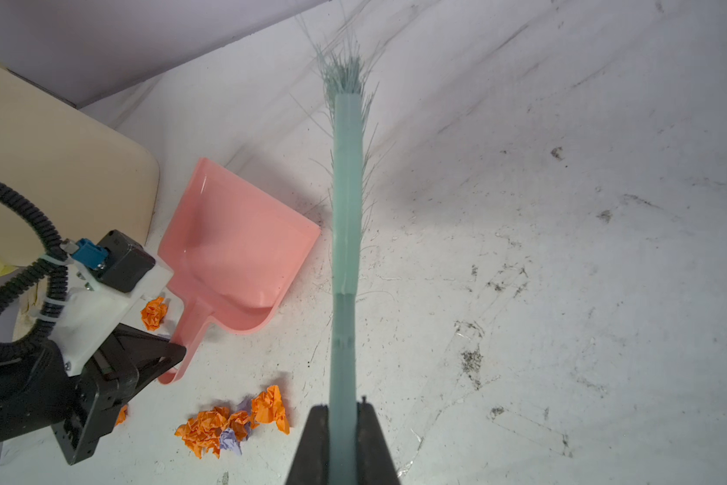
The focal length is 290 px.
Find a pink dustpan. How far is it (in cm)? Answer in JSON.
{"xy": [235, 247], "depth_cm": 32.0}
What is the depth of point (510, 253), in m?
0.235
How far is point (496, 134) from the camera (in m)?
0.253
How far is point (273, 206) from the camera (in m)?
0.298
